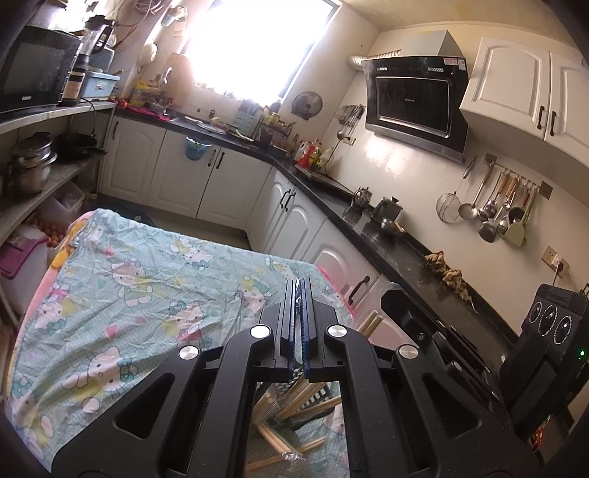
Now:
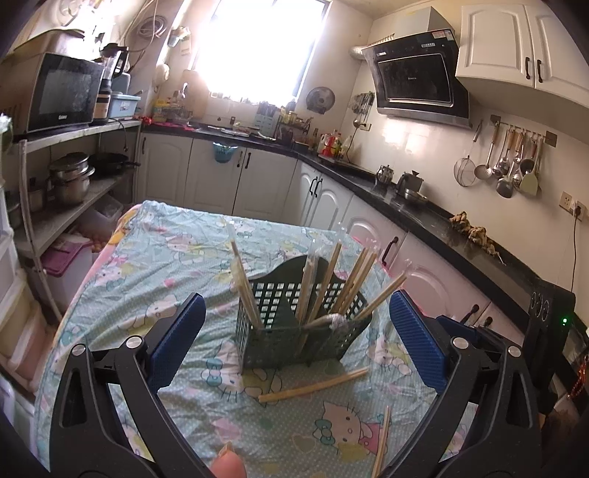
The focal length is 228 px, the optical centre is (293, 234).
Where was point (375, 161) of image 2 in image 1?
[353, 179]
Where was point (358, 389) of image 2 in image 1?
[313, 460]
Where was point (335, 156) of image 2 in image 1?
[312, 167]
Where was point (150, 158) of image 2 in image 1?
[120, 145]
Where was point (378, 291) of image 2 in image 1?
hidden
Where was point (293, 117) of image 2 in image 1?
[275, 119]
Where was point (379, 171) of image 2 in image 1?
[358, 193]
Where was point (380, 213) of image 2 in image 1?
[353, 246]
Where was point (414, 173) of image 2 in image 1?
[394, 200]
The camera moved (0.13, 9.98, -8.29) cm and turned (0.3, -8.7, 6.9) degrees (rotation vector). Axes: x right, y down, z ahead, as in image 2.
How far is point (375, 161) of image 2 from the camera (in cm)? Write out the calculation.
Match in image 1: (353, 179)
Lens distortion: too large to triangulate
Depth ≈ 170.6 cm
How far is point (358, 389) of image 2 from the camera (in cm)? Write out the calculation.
Match in image 1: (313, 460)
Lens distortion: too large to triangulate
Depth ≈ 28.6 cm
